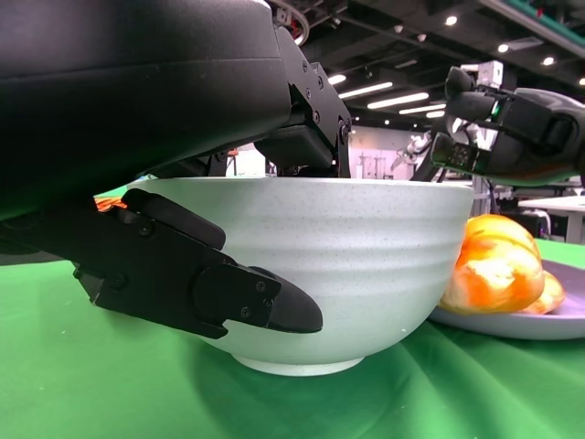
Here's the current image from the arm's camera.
Estimate the distance between the camera and the spot at pixel x=240, y=392. Tell me briefly. Answer: Approximately 7.5 inches.
Work out how far the spot at pixel x=341, y=24 is from the camera's viewpoint. Tell me briefly. Answer: 221.0 inches, roughly.
What's the camera depth reading for the spot at pixel x=547, y=368? Tell me briefly. Answer: Around 8.4 inches.
